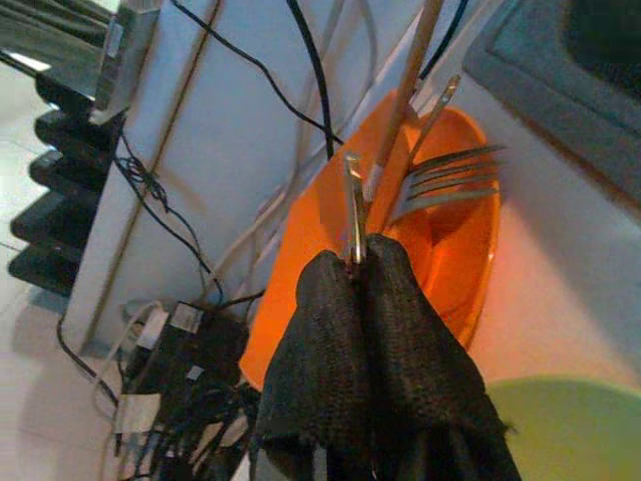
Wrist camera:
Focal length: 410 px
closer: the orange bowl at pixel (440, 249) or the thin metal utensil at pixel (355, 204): the thin metal utensil
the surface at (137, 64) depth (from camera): 14.2in
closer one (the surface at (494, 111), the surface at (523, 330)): the surface at (523, 330)
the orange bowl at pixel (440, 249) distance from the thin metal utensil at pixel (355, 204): 5.6in
